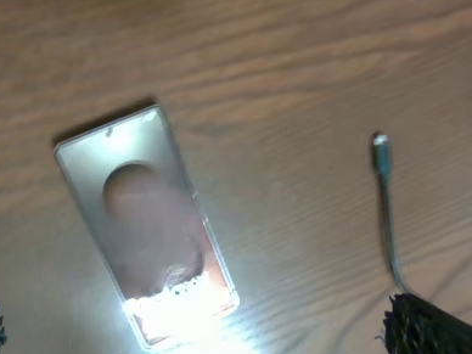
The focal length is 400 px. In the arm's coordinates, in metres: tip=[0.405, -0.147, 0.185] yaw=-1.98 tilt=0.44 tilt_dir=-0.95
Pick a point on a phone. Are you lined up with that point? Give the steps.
Phone: at (147, 223)
Spot straight below the gripper: (118, 203)
Offset right in the picture ≈ 0.022 m
Offset up in the picture ≈ -0.015 m
Picture right, in the arm's axes = (cos(yaw), sin(yaw)) = (cos(-1.98), sin(-1.98)) = (-0.398, -0.917)
Picture up, in the arm's axes = (-sin(yaw), cos(yaw)) = (0.917, -0.398)
Move = offset right · picture right + offset up · picture up = 0.022 · (-0.398, -0.917) + (-0.015) · (0.917, -0.398) = (-0.023, -0.014) m
Target = tip + move = (0.405, -0.147) + (-0.023, -0.014) = (0.382, -0.161) m
Distance to move = √((-0.023)² + (-0.014)²) = 0.027 m
Lined up (within 0.02 m)? 0.027 ≥ 0.02, so no
